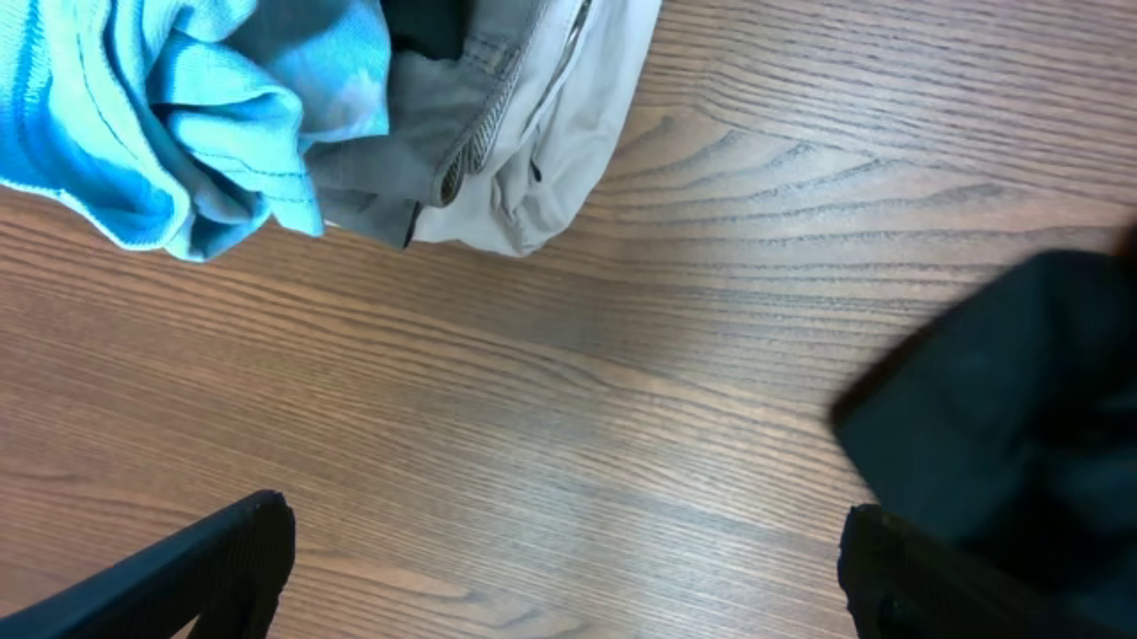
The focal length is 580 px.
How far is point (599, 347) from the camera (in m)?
0.296
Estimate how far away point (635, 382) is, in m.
0.298
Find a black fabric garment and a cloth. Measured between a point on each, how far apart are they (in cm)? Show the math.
Black fabric garment: at (429, 32), depth ≈ 16.9 cm
Cloth: at (171, 96), depth ≈ 13.0 cm
Gap across the image ≈ 6.0 cm
Depth gap = 16.9 - 13.0 = 3.9 cm
Distance = sqrt(gap across the image^2 + depth gap^2) = sqrt(6.0^2 + 3.9^2) = 7.2 cm
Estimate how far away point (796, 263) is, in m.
0.271
